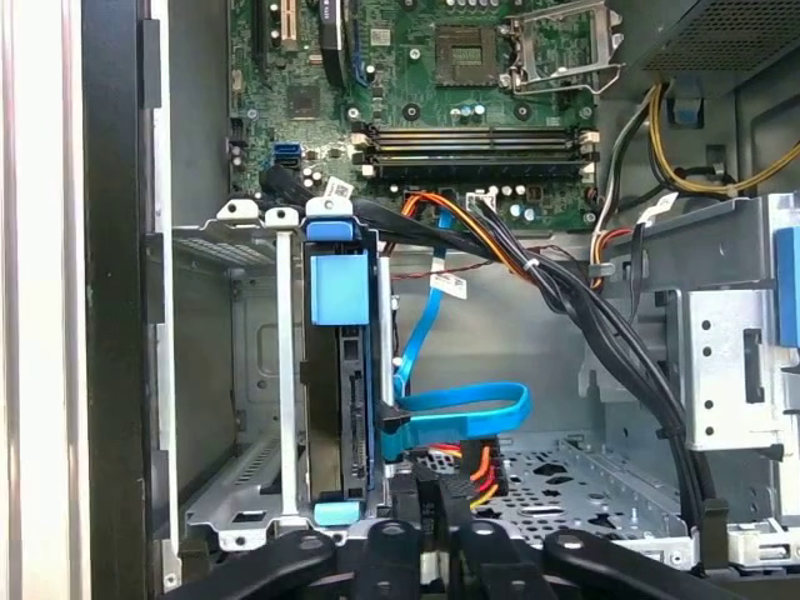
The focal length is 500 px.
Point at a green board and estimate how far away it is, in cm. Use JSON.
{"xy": [398, 31], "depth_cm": 33.1}
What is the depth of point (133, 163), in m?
0.17
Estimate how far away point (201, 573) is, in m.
0.17
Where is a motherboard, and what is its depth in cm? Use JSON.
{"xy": [381, 99], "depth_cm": 32.9}
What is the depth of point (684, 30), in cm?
26.3
